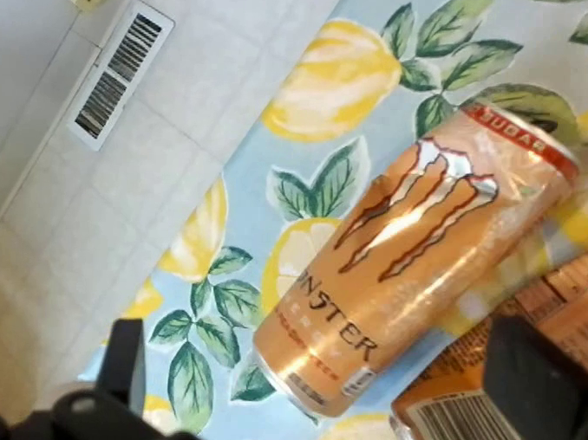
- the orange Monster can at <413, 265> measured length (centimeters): 14.6
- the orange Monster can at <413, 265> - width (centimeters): 5.6
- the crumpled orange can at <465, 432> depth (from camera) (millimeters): 248
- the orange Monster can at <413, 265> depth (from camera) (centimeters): 25.5
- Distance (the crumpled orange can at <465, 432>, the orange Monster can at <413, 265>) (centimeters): 6.8
